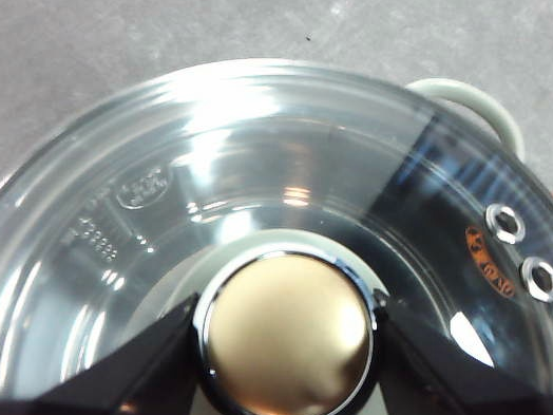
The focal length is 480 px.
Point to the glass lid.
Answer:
[152, 221]

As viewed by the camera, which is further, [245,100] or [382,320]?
[245,100]

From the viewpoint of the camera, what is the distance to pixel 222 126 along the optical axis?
0.213 meters

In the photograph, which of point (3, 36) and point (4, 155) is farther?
point (3, 36)

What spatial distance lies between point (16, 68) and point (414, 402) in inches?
15.65

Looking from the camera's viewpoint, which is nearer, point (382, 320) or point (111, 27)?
point (382, 320)

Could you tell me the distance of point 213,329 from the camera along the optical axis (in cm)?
10.4

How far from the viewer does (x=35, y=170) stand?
195mm

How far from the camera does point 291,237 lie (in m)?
0.120

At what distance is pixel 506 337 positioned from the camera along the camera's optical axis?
0.650 ft

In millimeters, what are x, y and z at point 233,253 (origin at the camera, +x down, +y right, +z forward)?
(12, -11, 122)

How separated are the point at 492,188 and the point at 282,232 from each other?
120mm

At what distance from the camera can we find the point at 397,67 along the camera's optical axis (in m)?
0.394

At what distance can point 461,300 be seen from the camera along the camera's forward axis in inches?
8.21

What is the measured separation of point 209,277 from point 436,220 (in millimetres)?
127

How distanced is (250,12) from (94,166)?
266 millimetres

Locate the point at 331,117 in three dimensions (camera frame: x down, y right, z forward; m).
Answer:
(-0.040, 0.025, 0.216)

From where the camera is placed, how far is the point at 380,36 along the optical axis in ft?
1.334
